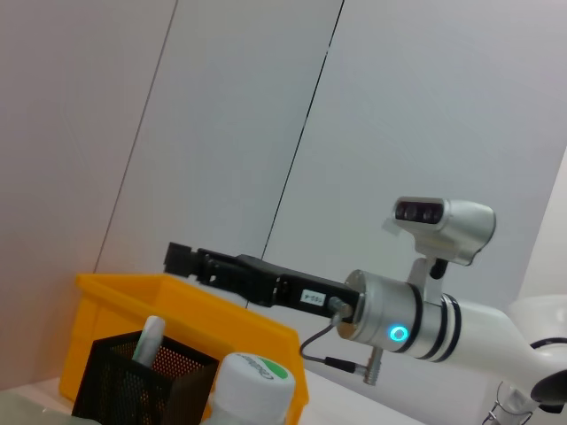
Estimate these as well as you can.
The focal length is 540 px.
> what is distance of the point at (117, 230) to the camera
57.9 cm
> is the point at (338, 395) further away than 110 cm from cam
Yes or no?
No
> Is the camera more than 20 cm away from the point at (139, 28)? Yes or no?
Yes
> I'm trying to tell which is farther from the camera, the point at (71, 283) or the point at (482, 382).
The point at (482, 382)
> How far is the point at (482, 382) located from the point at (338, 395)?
21.1 cm
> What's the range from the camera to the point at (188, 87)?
61.3 cm
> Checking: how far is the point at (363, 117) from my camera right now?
87.8 cm
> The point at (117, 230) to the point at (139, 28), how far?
20.8 cm
